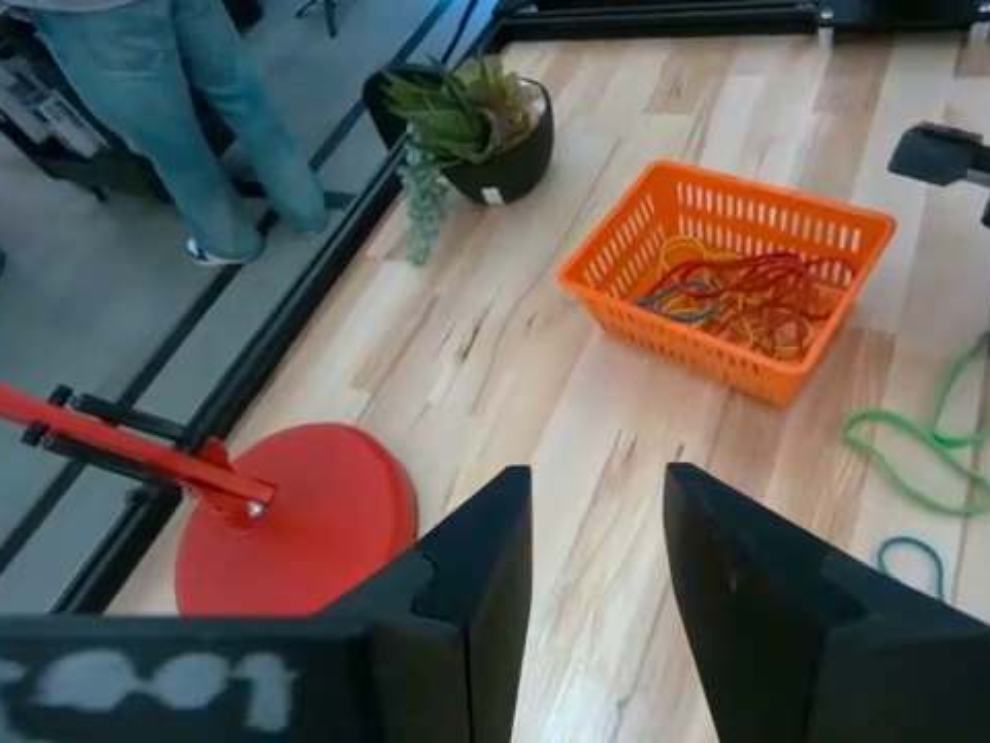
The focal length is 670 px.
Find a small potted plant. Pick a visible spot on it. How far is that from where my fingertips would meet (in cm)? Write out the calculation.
Where the fingertips would meet: pixel (604, 495), depth ≈ 11.0 cm
Small potted plant: pixel (477, 112), depth ≈ 45.9 cm
Forward = object depth - fingertip depth = 45.9 - 11.0 = 34.9 cm
Right of the fingertips ≈ -5.5 cm
Down from the fingertips ≈ -20.2 cm
Straight-line distance = √(forward² + right² + down²) = √(34.9² + (-5.5)² + (-20.2)²) = 40.7 cm
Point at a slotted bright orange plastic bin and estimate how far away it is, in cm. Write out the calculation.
Pixel: (747, 217)
Opposite edges: (680, 359), (756, 185)
Size in pixels = √((756 - 680)² + (359 - 185)²) = 190 px
True size ≈ 11.4 cm
Depth = focal length · true size / size in pixels = 670 · 11.4 / 190 = 40.2 cm
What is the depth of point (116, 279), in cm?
220.9
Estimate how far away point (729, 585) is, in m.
0.080
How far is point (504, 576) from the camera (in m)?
0.072
